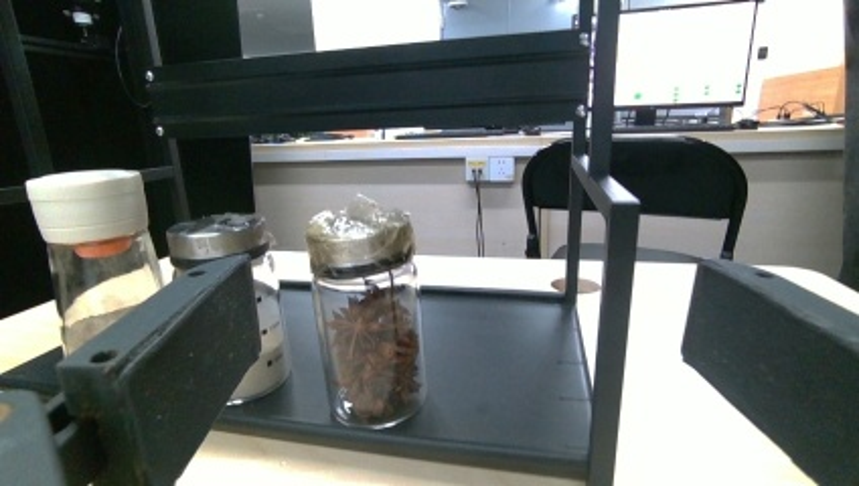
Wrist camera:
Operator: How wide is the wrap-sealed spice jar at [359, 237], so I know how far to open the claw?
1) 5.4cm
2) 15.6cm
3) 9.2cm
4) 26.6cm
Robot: 1) 5.4cm
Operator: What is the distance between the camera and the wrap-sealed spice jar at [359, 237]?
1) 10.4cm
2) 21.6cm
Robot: 2) 21.6cm
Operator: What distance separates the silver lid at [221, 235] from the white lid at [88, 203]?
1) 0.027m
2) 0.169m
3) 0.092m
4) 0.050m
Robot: 3) 0.092m
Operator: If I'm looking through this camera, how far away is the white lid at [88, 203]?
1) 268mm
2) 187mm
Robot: 1) 268mm
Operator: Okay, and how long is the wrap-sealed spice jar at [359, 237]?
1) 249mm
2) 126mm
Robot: 2) 126mm
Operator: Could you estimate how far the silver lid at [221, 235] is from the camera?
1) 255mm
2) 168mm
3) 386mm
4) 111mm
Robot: 1) 255mm
